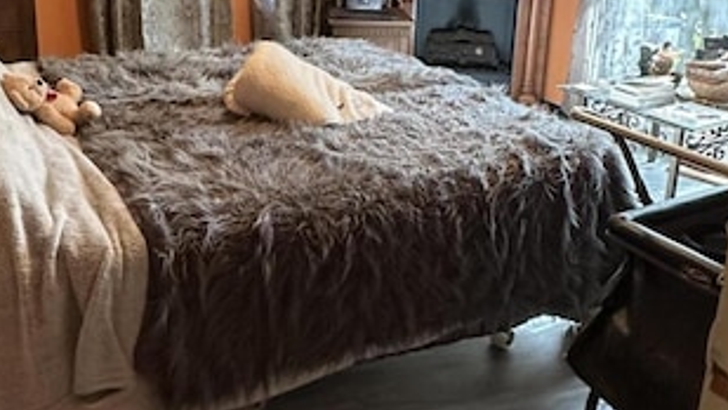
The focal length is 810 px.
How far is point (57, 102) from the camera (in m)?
2.28
